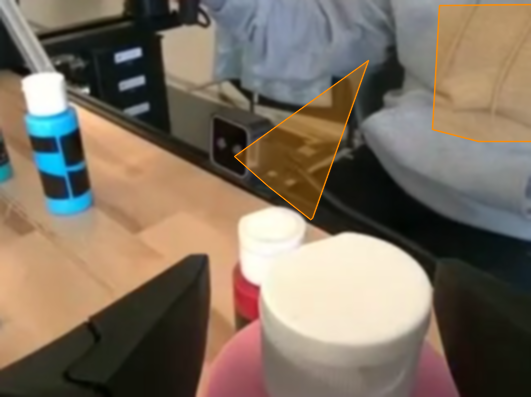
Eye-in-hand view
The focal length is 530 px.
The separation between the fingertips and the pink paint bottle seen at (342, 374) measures 2.6 cm.
